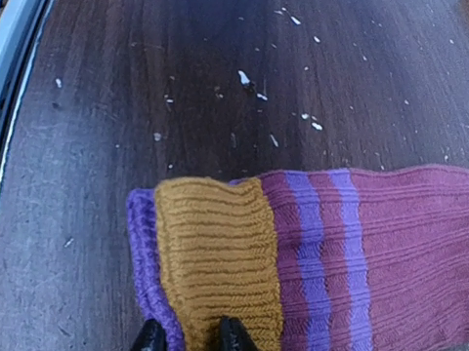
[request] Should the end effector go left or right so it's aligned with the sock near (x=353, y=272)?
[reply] right
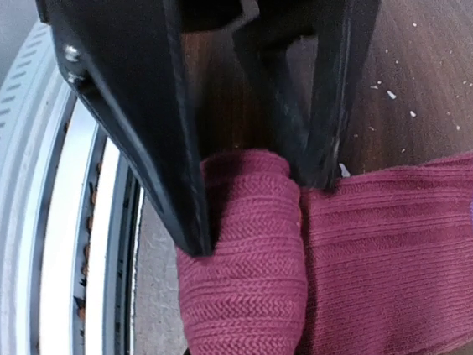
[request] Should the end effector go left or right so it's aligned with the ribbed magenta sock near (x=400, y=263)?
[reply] right
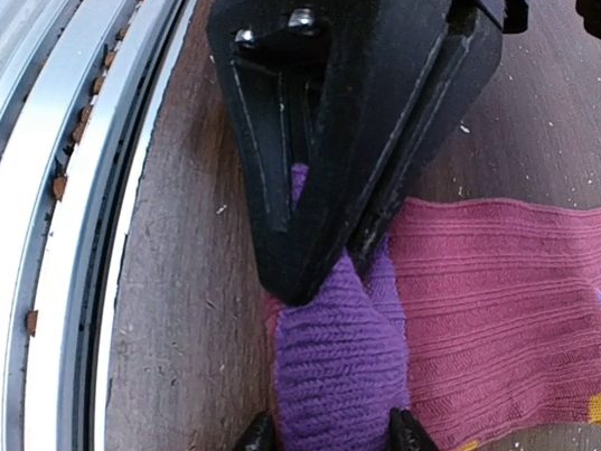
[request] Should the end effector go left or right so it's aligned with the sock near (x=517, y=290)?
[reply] right
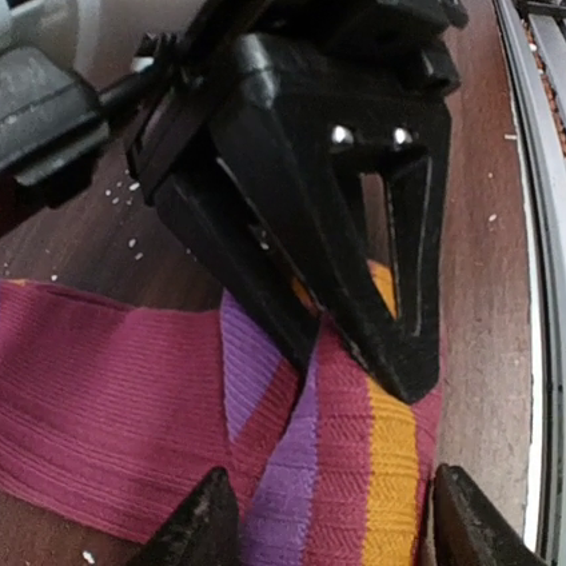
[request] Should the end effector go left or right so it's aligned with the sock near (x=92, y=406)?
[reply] left
